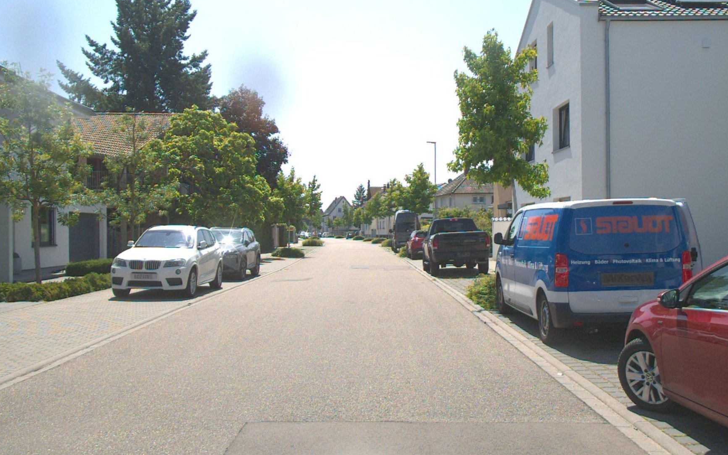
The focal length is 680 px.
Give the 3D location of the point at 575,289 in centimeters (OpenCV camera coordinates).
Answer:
(270, 76, 855)

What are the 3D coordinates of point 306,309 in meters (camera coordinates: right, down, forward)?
(-1.12, 1.52, 13.18)

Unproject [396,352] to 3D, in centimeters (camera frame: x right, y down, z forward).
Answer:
(41, 151, 855)

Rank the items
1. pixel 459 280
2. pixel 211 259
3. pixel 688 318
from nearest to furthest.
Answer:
pixel 688 318 < pixel 211 259 < pixel 459 280

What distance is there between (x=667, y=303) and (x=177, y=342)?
6.86 m

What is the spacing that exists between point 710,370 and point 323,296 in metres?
11.8

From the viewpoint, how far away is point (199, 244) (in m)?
17.5

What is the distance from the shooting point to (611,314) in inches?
333

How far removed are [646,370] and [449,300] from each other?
925 cm

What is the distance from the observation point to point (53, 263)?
87.1 ft

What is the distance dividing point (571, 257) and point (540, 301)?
1165 mm

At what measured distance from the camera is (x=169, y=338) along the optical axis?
1004 cm

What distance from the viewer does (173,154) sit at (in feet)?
116

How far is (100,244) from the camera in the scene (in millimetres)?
33490

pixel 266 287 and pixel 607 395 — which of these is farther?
pixel 266 287

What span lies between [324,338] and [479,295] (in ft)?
18.0

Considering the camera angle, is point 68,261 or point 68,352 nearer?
point 68,352

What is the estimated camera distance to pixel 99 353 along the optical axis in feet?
29.7

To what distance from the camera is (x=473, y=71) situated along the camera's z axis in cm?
1461

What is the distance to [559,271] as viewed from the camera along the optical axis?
8655 millimetres

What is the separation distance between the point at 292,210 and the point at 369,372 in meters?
37.5

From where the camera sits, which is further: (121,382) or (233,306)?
(233,306)

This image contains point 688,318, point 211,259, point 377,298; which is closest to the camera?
point 688,318
